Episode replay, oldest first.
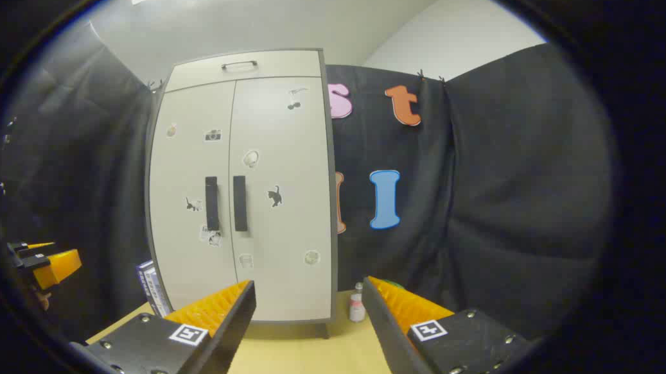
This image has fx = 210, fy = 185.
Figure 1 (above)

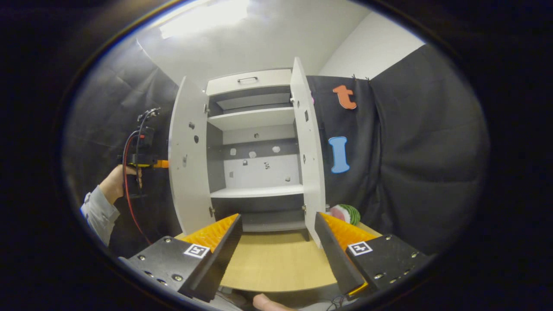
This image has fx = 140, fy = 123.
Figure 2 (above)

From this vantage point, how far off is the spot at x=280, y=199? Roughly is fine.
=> ~0.96m
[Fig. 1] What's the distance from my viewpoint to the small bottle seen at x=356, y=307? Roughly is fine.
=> ~0.69m
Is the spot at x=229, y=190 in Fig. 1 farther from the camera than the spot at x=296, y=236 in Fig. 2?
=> no
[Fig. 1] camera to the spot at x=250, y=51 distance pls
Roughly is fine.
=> ~0.53m
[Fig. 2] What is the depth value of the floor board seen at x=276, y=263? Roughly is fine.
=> ~0.47m
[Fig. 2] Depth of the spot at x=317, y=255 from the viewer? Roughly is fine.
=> ~0.50m
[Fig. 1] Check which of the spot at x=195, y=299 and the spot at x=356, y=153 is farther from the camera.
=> the spot at x=356, y=153
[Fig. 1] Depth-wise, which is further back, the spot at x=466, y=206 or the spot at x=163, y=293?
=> the spot at x=466, y=206
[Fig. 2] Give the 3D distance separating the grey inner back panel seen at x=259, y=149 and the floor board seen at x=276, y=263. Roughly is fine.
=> ~0.79m
